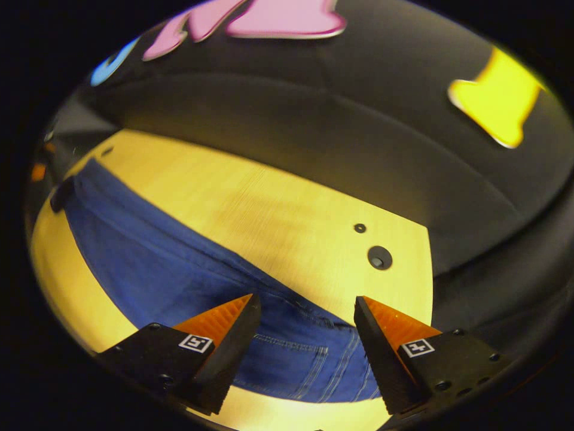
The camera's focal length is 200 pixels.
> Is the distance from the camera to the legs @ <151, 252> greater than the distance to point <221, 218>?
No.
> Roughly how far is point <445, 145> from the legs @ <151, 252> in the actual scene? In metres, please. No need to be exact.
Around 0.49 m.
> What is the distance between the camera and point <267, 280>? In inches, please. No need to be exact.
It's roughly 10 in from the lens.
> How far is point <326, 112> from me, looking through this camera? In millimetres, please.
Approximately 243 mm.
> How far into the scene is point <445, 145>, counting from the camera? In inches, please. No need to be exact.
Approximately 8 in.
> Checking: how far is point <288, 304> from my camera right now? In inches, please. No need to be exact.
About 9 in from the camera.
